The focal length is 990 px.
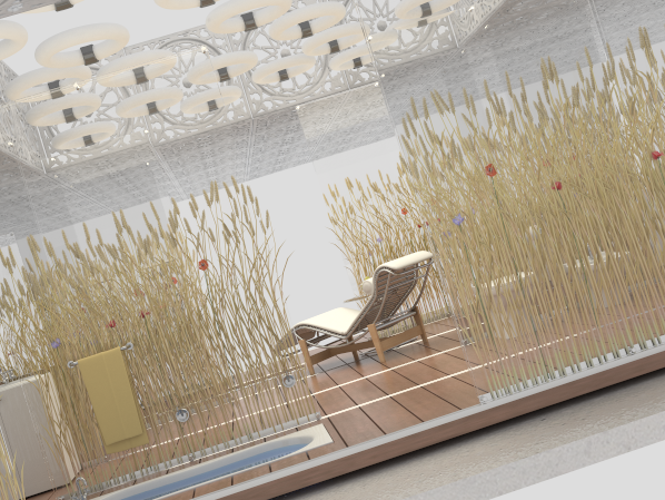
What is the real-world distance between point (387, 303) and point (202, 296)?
2.64 meters

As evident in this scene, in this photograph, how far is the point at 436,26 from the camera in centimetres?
543

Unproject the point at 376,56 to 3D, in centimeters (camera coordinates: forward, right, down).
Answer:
(540, 24, -106)

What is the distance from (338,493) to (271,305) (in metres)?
1.73

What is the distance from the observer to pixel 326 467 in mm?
5322

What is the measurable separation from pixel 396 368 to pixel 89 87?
10.6ft

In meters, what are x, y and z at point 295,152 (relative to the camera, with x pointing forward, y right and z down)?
(16.52, -0.63, -1.64)

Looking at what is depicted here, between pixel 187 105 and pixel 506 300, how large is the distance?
254 centimetres

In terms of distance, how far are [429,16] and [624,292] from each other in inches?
73.4

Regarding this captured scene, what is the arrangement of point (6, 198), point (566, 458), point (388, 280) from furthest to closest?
point (388, 280) → point (6, 198) → point (566, 458)

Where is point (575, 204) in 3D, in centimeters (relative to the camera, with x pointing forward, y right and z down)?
(548, 134, -25)

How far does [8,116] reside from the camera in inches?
252

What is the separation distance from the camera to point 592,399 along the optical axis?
18.1ft

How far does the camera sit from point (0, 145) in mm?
6404

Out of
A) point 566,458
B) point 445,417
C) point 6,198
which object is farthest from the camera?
point 6,198

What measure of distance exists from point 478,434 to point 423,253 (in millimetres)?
3244

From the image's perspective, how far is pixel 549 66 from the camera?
5.49 meters

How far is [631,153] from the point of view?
5523 mm

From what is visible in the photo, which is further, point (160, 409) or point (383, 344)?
point (383, 344)

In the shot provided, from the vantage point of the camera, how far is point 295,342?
656 centimetres

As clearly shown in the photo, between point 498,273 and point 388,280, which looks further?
point 388,280

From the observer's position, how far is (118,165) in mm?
6472

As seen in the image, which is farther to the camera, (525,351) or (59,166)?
(59,166)
